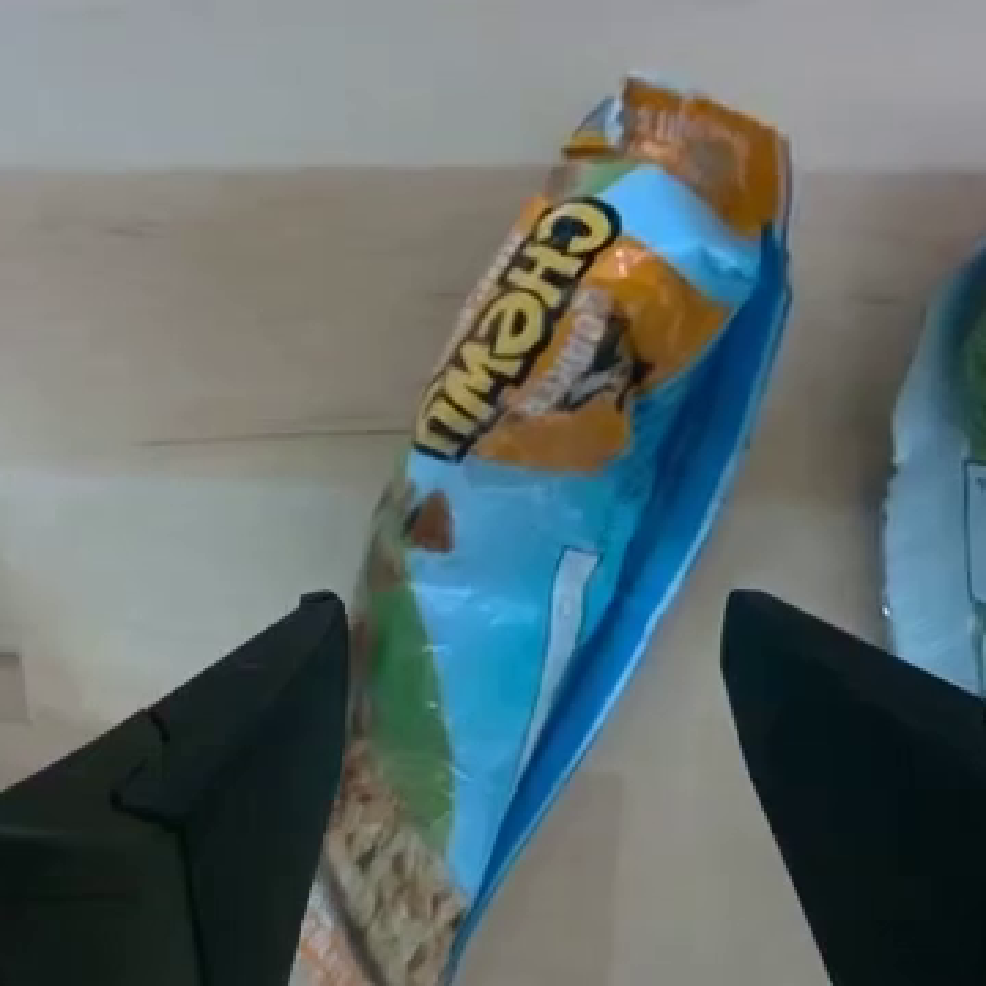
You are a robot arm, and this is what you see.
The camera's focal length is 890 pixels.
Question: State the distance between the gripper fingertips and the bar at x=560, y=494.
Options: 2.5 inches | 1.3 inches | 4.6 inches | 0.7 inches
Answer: 0.7 inches

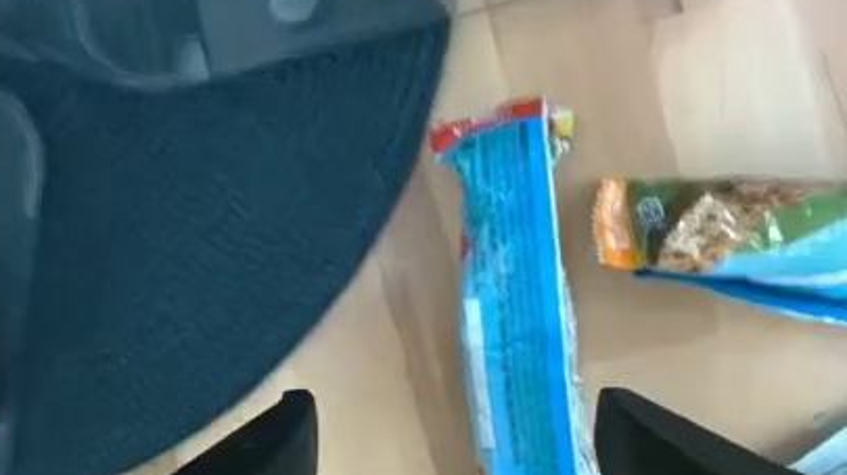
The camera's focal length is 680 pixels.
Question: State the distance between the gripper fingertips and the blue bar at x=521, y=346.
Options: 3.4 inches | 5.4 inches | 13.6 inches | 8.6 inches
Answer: 3.4 inches

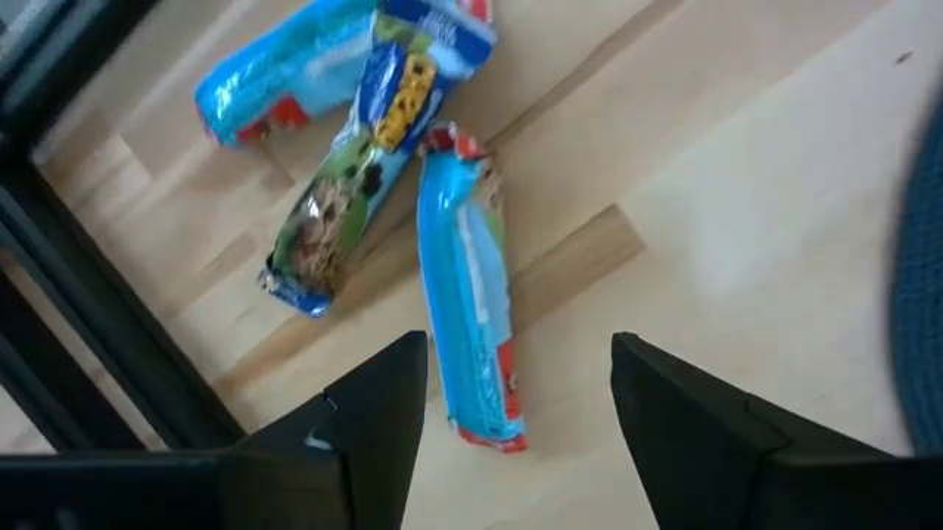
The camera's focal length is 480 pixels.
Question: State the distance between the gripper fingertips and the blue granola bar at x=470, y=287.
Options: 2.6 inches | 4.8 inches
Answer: 2.6 inches

